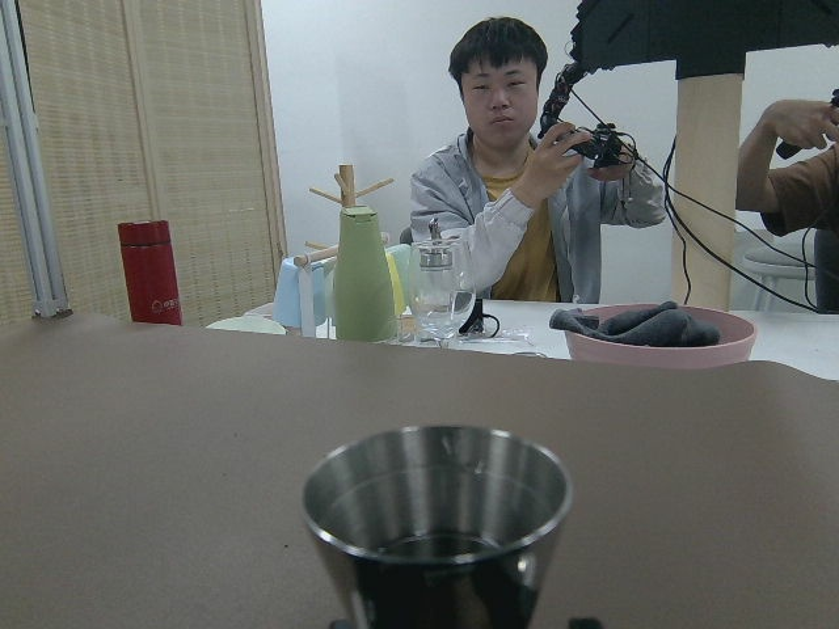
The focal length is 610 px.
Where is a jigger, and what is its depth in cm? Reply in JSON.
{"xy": [435, 520], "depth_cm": 12.9}
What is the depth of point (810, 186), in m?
1.169
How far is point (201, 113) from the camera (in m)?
1.714
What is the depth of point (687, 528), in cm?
28.4
